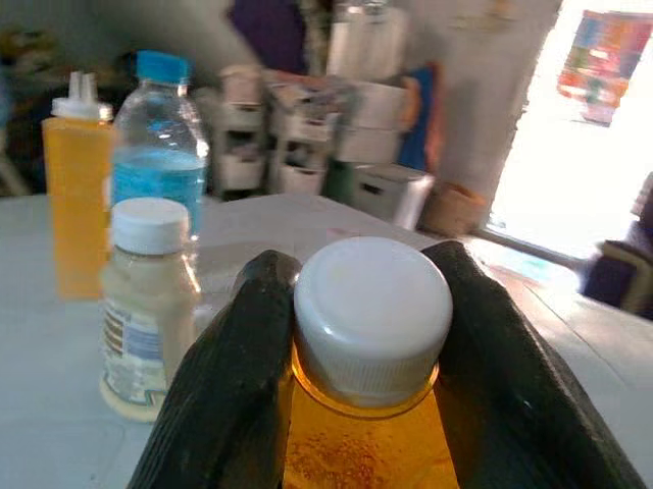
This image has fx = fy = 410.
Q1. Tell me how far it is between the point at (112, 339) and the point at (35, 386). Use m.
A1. 0.092 m or so.

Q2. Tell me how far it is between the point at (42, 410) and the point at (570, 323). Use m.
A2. 0.547 m or so.

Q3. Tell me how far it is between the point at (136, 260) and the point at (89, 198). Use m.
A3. 0.155 m or so.

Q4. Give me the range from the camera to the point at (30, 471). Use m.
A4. The point at (30, 471) sits about 0.225 m away.

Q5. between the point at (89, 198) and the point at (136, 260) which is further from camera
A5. That would be the point at (89, 198).

